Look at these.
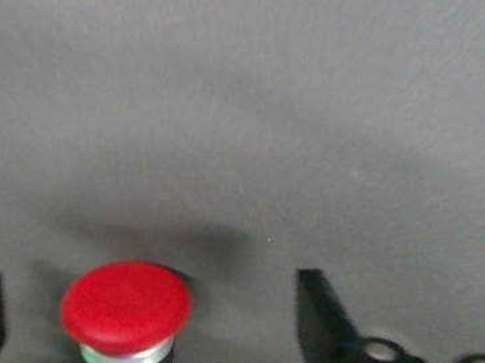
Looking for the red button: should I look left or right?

left

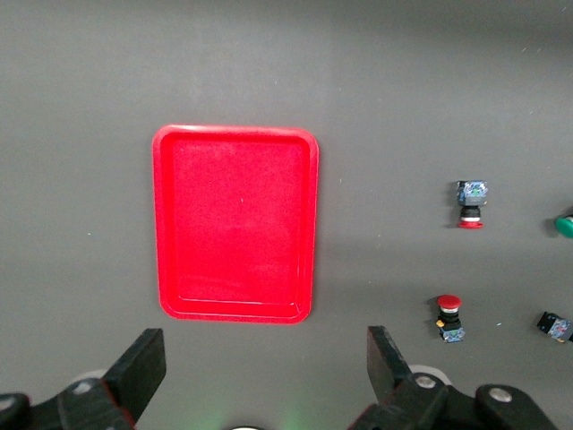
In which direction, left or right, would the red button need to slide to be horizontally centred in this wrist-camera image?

left

